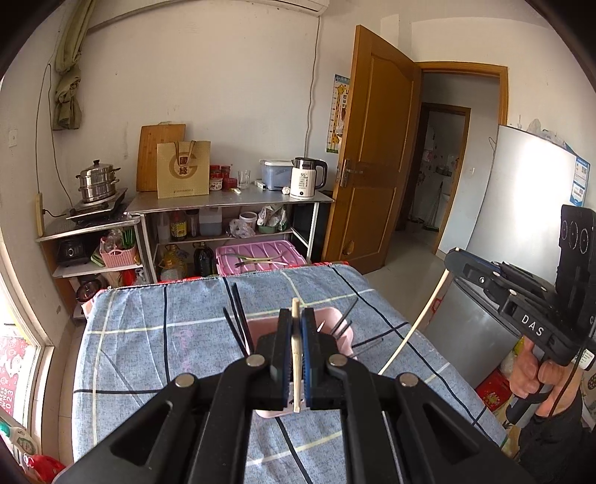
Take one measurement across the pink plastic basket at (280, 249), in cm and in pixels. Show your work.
True span ≈ 52.7 cm
Opposite edges: (217, 261), (296, 251)
Span in pixels = √((296 − 217)² + (261 − 251)²) = 80 px
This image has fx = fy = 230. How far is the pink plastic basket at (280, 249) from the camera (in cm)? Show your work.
Depth = focal length × true span / span in pixels = 230 × 52.7 / 80 = 151.5 cm
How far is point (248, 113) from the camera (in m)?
1.31
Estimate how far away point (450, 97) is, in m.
1.86
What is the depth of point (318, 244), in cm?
158.7
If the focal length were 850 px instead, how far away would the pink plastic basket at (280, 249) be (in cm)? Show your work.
Depth = focal length × true span / span in pixels = 850 × 52.7 / 80 = 559.9 cm
